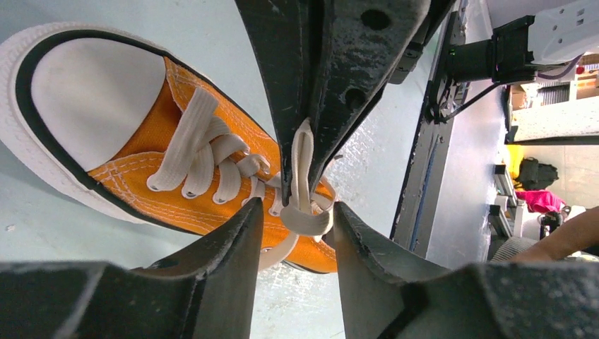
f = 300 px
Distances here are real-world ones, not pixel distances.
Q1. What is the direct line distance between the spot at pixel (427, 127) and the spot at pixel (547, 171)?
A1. 445.6 cm

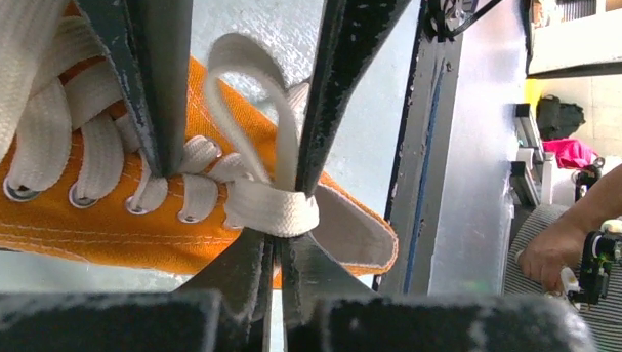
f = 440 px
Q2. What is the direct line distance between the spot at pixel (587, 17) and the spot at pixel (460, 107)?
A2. 403.9 cm

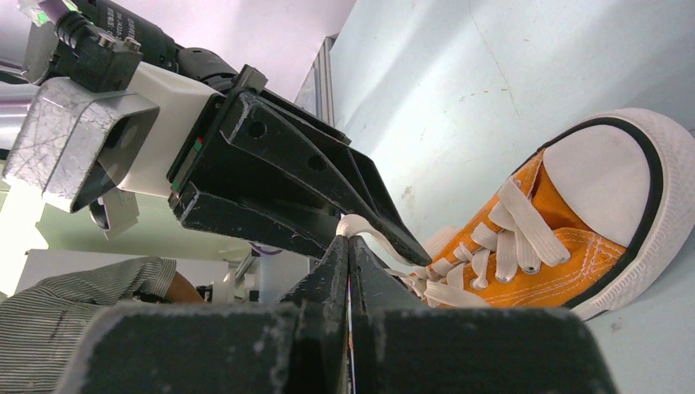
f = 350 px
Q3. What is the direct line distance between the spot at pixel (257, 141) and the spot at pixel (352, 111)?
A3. 41.2 cm

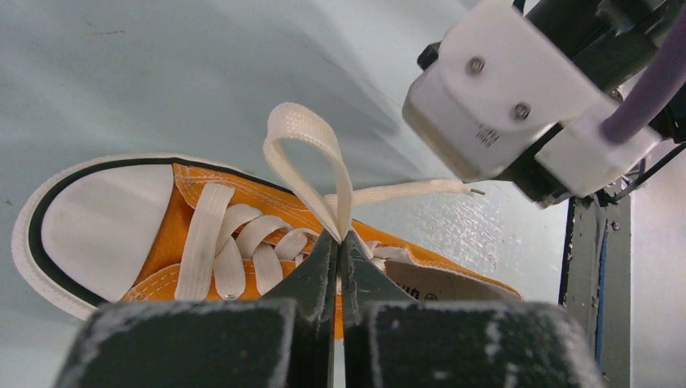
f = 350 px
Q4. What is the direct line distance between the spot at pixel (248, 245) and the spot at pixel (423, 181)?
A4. 17.6 cm

